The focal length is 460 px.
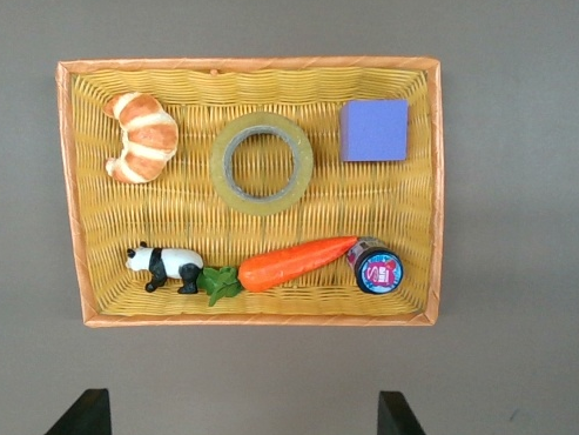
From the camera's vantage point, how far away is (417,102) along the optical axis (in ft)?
1.628

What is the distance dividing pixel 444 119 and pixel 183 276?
35.3 centimetres

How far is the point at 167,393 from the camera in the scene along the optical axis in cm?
56.3

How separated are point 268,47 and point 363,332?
357 mm

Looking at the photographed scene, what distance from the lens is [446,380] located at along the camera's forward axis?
57.3 centimetres

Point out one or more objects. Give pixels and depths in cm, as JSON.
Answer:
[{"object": "tape", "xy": [263, 164], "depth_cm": 54.0}]

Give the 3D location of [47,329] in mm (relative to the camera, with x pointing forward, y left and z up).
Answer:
(550, 304, -141)

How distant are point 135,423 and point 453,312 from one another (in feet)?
1.411

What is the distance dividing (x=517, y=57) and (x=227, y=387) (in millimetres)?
525

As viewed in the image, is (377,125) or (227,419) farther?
(227,419)

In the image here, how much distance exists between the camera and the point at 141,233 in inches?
21.17

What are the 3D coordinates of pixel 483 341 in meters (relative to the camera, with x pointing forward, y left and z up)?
(0.570, -0.243, -0.156)

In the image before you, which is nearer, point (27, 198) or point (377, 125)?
point (377, 125)

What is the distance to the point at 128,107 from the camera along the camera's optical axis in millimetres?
484

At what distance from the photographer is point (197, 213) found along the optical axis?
541 millimetres

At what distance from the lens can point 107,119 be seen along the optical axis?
1.695ft

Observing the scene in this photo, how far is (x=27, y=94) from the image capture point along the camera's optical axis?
52.5 cm

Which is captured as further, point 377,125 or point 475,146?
point 475,146
